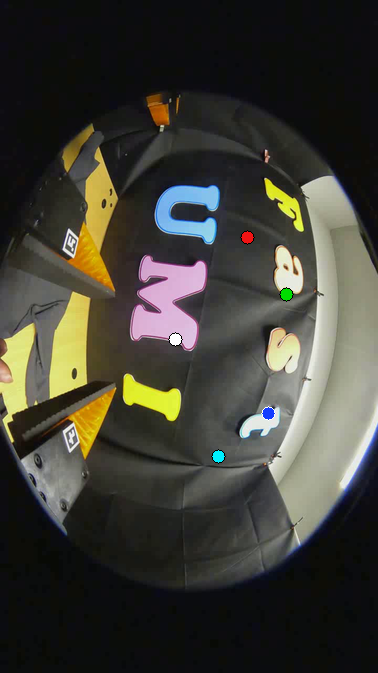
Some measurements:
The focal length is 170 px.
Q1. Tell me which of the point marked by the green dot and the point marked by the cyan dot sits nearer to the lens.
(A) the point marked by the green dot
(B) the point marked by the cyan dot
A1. (A)

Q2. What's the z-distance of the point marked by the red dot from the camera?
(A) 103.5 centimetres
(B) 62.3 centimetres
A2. (B)

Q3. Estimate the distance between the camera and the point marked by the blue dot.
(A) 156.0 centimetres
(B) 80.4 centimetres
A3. (B)

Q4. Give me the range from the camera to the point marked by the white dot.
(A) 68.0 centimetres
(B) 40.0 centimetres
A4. (A)

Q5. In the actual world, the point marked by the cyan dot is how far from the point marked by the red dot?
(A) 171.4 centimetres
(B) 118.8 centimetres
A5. (B)

